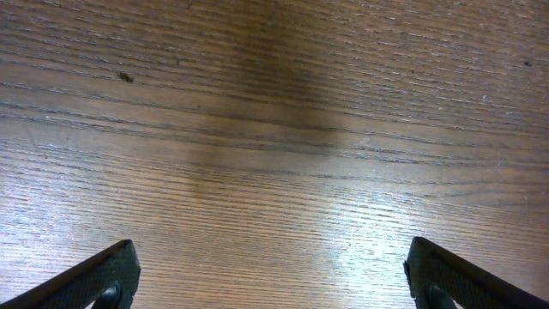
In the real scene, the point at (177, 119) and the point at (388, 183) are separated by 95 millimetres, point to point.
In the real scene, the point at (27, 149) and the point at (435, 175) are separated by 170 millimetres, point to point.
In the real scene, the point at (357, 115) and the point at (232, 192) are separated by 61 millimetres, point to point.
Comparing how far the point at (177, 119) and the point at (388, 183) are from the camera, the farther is the point at (388, 183).
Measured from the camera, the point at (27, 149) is 104 millimetres away.
